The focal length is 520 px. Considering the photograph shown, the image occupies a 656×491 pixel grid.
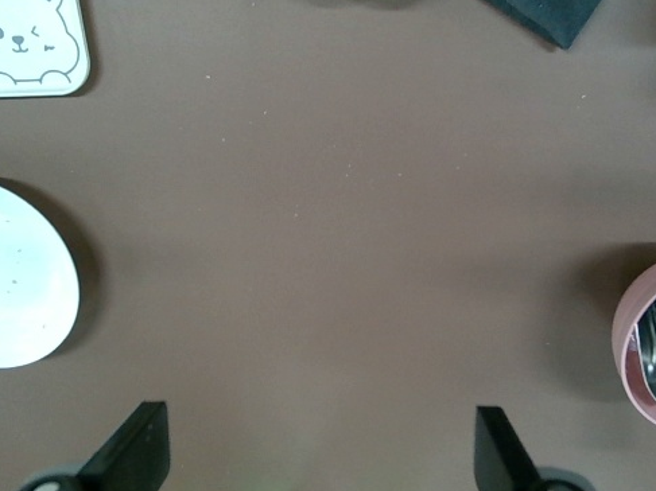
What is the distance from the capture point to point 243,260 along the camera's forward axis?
1.919ft

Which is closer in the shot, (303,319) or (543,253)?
(543,253)

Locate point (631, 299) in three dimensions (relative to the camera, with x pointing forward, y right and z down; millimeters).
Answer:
(501, 302, 54)

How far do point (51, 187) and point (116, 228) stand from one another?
7.9 centimetres

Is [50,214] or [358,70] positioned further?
[50,214]

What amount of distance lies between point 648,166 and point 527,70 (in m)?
0.163

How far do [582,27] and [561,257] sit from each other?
0.771 ft

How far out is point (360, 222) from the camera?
55.8 centimetres

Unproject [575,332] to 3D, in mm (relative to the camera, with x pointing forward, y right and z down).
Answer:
(581, 283, 100)

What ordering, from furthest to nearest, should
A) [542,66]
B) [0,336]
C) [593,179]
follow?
[0,336] → [593,179] → [542,66]

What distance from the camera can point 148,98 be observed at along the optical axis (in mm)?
532

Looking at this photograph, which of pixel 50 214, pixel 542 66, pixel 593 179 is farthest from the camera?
pixel 50 214

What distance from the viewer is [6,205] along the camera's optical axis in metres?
0.562

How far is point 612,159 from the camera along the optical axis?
511 mm

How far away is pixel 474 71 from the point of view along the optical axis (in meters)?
0.495

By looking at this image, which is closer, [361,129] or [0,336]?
[361,129]

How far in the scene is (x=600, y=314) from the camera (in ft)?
1.872

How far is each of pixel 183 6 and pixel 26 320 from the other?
39.6 cm

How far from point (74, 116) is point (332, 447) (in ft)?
1.587

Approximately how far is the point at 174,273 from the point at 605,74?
498 millimetres

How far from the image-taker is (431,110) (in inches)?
20.13

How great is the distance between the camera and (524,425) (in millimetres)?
629

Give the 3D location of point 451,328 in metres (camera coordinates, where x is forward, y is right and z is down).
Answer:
(0.592, 0.142, 0.095)
